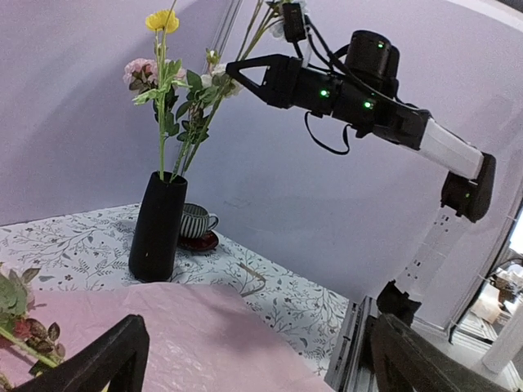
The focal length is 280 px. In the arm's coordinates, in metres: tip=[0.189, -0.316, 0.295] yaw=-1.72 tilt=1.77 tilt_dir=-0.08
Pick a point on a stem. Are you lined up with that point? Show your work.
Stem: at (44, 359)
Spot straight below the gripper: below the picture
Error right in the picture: about -0.189 m
Error up in the picture: about 0.095 m
Picture right, in the arm's axes = (cos(yaw), sin(yaw)) = (cos(-1.72), sin(-1.72)) = (-0.149, -0.989)
Picture up, in the arm's axes = (-sin(yaw), cos(yaw)) = (0.989, -0.149)
Move = error right * picture right + error up * picture up = -0.189 * (-0.149, -0.989) + 0.095 * (0.989, -0.149) = (0.122, 0.173) m
Goal = tip + move = (0.189, -0.316) + (0.122, 0.173) = (0.311, -0.143) m
Distance to move = sqrt(0.122^2 + 0.173^2) = 0.212 m
Lined up (within 0.02 m)? 0.212 >= 0.02, so no
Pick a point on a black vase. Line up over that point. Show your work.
Black vase: at (157, 232)
Spot straight below the gripper: below the picture
Error right in the picture: about -0.141 m
Error up in the picture: about 0.375 m
Picture right, in the arm's axes = (cos(yaw), sin(yaw)) = (cos(-1.72), sin(-1.72)) = (-0.149, -0.989)
Picture up, in the arm's axes = (-sin(yaw), cos(yaw)) = (0.989, -0.149)
Move = error right * picture right + error up * picture up = -0.141 * (-0.149, -0.989) + 0.375 * (0.989, -0.149) = (0.392, 0.084) m
Goal = tip + move = (0.189, -0.316) + (0.392, 0.084) = (0.581, -0.232) m
Distance to move = sqrt(0.392^2 + 0.084^2) = 0.401 m
Lined up already (within 0.02 m)? 0.401 >= 0.02, so no
